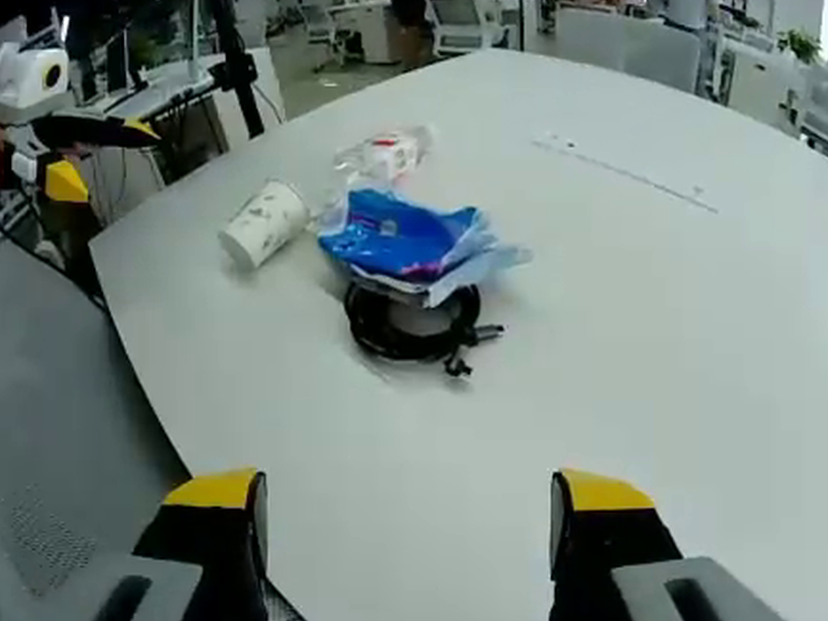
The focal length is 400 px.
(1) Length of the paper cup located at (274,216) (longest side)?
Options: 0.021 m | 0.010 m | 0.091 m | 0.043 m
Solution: 0.091 m
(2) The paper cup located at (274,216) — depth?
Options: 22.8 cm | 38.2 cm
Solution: 38.2 cm
